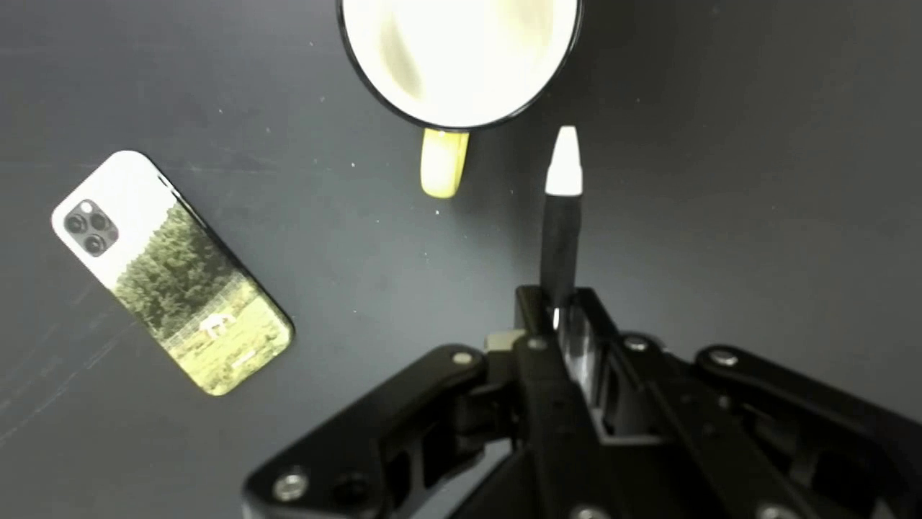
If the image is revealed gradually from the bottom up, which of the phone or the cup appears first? the phone
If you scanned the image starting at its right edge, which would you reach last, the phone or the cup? the phone
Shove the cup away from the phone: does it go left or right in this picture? right
